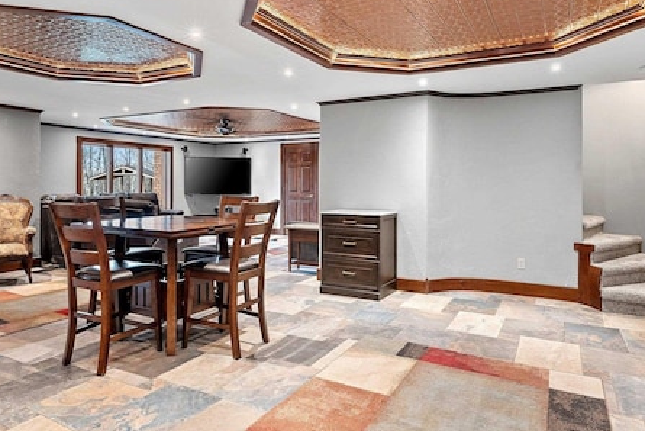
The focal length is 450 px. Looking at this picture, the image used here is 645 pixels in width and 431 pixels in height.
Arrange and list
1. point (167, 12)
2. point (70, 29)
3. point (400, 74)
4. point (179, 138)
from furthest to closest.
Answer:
1. point (179, 138)
2. point (400, 74)
3. point (70, 29)
4. point (167, 12)

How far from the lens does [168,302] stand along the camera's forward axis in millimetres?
3074

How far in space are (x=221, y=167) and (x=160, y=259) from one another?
694 cm

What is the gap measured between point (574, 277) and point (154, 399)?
4242 millimetres

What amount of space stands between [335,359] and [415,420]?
0.87 metres

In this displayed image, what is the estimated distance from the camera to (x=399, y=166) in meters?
5.12

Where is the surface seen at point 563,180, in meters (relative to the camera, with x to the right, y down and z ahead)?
(2.54, -0.38, 4.77)

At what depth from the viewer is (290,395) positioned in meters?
2.54

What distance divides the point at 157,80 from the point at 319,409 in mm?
3666

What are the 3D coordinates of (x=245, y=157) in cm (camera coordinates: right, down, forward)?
(-187, -142, 1074)

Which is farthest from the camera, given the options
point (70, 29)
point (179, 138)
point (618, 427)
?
point (179, 138)

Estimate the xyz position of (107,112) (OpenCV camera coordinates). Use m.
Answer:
(-3.15, -1.52, 6.40)

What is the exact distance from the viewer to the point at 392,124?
5134mm

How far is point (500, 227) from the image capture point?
510 cm

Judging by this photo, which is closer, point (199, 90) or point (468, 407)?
point (468, 407)

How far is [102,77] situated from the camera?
4.55 metres

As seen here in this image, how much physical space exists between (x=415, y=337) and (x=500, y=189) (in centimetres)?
234

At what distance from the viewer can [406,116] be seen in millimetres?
5045

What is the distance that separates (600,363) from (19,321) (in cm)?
455

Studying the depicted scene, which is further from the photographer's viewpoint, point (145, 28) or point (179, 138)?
point (179, 138)

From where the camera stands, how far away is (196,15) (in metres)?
2.78

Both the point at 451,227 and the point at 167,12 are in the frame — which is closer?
the point at 167,12

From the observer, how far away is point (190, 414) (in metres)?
2.32
